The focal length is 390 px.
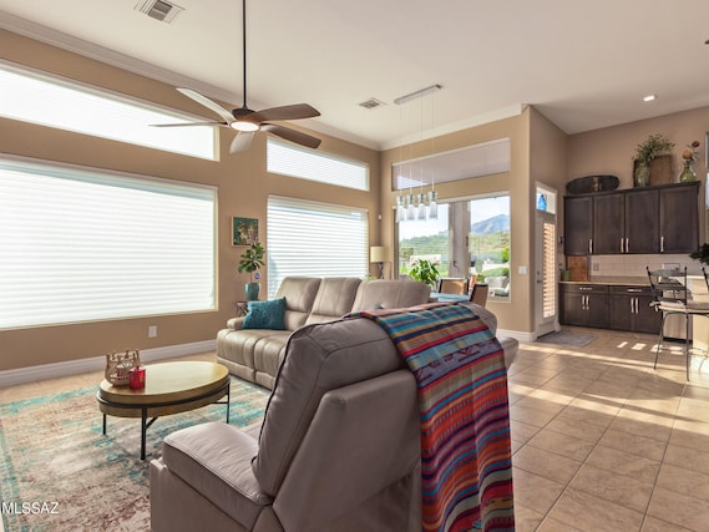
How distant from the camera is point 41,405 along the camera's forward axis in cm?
333

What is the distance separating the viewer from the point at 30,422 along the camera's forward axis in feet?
9.72

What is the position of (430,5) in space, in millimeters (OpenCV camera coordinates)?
(720, -2472, 3723)

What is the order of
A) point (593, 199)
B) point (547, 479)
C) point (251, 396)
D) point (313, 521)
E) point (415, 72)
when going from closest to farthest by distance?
point (313, 521), point (547, 479), point (251, 396), point (415, 72), point (593, 199)

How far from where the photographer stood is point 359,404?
1.00 m

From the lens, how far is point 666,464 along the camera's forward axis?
2393 millimetres

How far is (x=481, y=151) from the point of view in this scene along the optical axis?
666 centimetres

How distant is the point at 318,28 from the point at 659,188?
19.3 ft

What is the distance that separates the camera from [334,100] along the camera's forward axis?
5.89m

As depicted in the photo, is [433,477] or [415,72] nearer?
[433,477]

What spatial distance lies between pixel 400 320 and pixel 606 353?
16.9ft

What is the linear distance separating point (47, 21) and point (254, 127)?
2579mm

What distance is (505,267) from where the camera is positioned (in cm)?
649

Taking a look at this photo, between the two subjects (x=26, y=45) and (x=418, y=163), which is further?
(x=418, y=163)

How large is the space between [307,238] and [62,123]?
364cm

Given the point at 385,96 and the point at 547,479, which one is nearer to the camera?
the point at 547,479

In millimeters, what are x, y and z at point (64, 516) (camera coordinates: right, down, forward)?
(-1404, 1211, 1881)

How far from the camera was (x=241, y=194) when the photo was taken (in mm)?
5744

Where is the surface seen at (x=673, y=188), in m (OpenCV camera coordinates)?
(5.02, -1.22, 6.20)

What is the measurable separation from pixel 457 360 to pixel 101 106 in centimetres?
510

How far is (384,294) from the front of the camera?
363 cm

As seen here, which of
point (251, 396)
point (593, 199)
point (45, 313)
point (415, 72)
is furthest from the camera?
point (593, 199)

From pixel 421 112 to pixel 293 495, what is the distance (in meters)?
6.34
